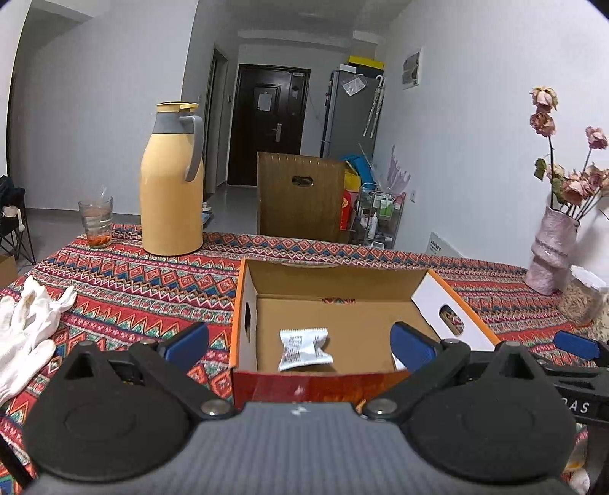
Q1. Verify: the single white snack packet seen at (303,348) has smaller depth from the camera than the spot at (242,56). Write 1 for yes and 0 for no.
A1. 1

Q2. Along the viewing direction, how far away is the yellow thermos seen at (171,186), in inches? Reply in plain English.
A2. The yellow thermos seen at (171,186) appears at a camera distance of 19.5 in.

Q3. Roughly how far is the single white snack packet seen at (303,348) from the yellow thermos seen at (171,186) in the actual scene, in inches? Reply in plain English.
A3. The vector from the single white snack packet seen at (303,348) to the yellow thermos seen at (171,186) has a length of 15.1 in.

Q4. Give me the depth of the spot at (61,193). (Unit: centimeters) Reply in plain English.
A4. From the lens, the spot at (61,193) is about 243.6 cm away.

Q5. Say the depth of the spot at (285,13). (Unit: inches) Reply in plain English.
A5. From where the picture was taken, the spot at (285,13) is about 113.0 in away.

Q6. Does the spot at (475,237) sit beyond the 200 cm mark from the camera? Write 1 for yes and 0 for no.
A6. 0

